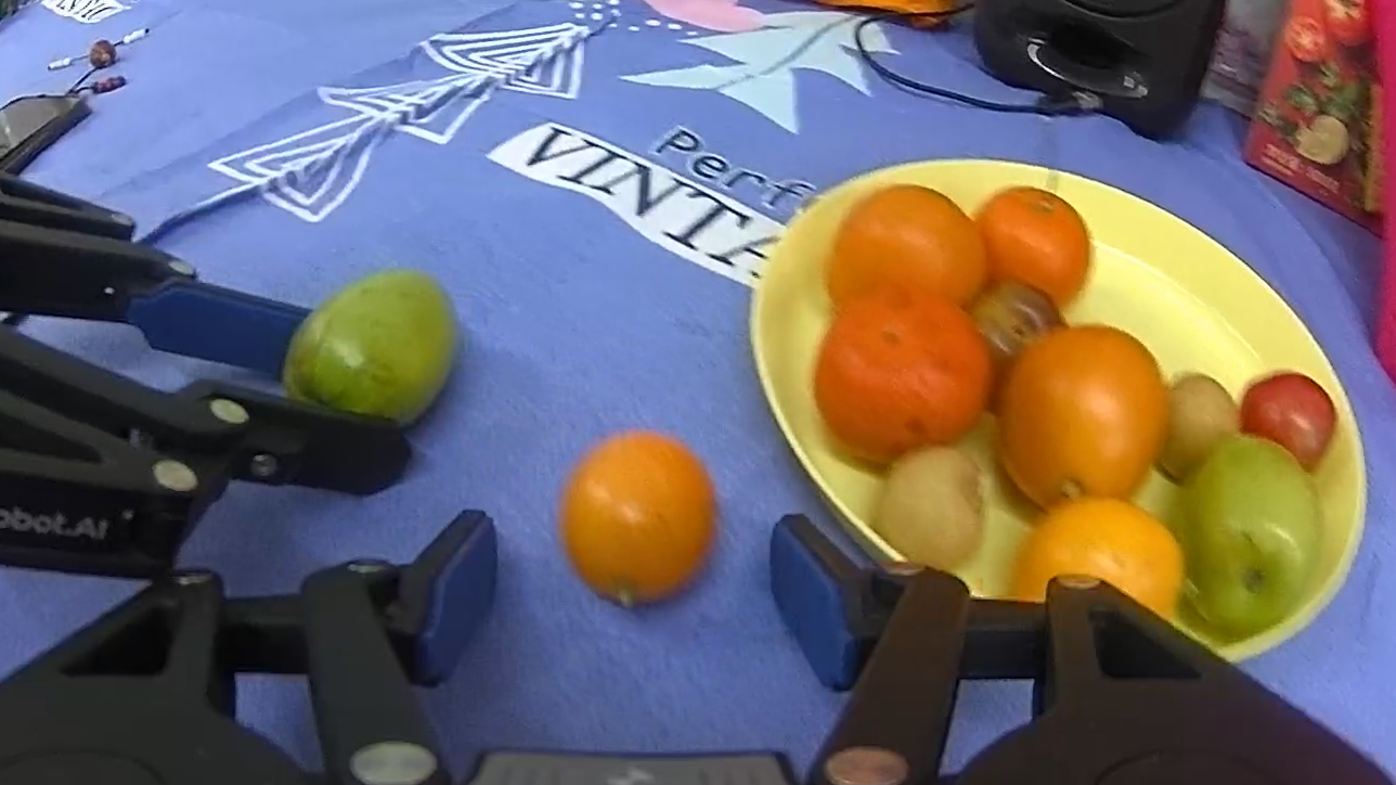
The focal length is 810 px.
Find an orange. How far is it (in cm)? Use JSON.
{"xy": [638, 513], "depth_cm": 14.1}
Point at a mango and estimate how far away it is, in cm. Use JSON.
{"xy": [375, 344], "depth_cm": 17.4}
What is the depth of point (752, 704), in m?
0.136
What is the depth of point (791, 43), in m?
0.371
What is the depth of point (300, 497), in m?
0.170
